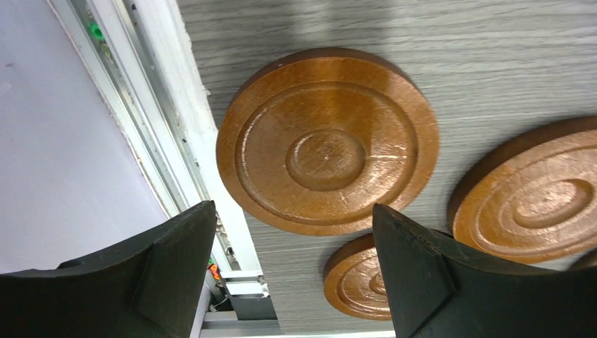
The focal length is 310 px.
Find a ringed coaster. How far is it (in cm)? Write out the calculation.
Position in the image: (327, 141)
Opposite edges: (217, 141), (438, 141)
Span in the image = 438 - 217 = 221 px
Real span ≈ 10.4 cm
Distance = focal length * real span / span in the image = 310 * 10.4 / 221 = 14.6 cm
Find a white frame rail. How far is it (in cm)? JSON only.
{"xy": [183, 141], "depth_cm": 17.3}
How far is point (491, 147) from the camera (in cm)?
15.9
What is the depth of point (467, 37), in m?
0.124
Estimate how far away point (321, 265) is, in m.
0.229
